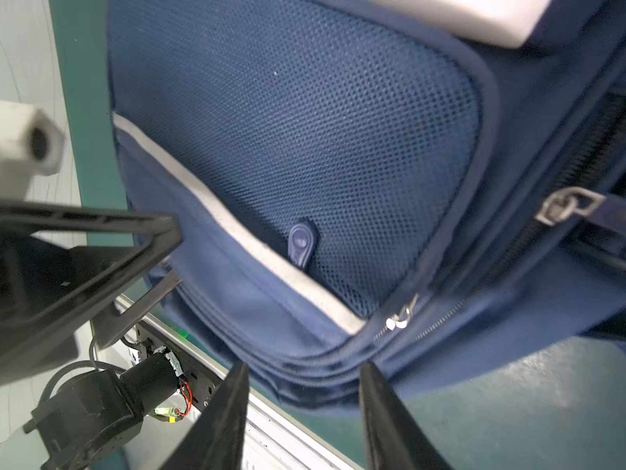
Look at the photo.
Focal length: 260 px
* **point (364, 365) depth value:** 89 millimeters
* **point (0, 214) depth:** 90 millimeters
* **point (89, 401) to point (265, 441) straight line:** 209 millimeters
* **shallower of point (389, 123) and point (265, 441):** point (389, 123)
